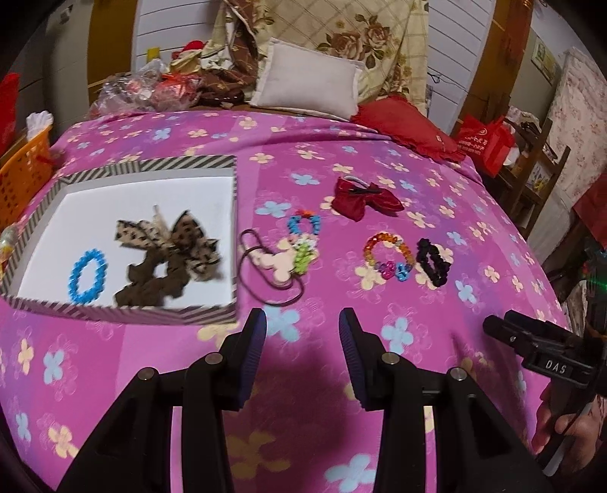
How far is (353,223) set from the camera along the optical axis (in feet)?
0.99

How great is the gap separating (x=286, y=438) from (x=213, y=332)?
103 mm

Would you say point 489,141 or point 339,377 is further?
point 489,141

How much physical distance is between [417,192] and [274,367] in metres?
0.41

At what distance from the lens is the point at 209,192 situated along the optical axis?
0.934ft

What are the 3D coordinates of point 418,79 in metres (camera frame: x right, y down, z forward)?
(0.497, -0.761, 0.704)

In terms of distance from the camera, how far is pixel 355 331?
9.5 cm

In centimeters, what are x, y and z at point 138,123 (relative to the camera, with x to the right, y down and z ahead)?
(-45.6, -36.2, 44.5)

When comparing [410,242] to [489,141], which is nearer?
[410,242]

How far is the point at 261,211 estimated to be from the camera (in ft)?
0.93

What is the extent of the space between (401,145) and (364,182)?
0.36 m

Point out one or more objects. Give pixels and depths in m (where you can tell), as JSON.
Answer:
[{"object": "orange basket", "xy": [23, 171]}, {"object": "black scrunchie", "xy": [434, 262], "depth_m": 0.279}, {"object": "rainbow bead bracelet", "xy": [387, 256]}, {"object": "red bag", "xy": [488, 142], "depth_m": 0.794}, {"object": "leopard-print bow scrunchie", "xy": [171, 254], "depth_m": 0.192}, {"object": "blue bead bracelet", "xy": [87, 275]}]

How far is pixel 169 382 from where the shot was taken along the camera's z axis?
0.213 ft

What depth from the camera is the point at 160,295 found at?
17.0 cm

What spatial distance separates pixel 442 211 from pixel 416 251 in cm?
17.0

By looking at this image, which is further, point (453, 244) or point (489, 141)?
point (489, 141)

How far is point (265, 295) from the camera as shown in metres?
0.21

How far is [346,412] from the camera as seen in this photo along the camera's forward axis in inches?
5.95
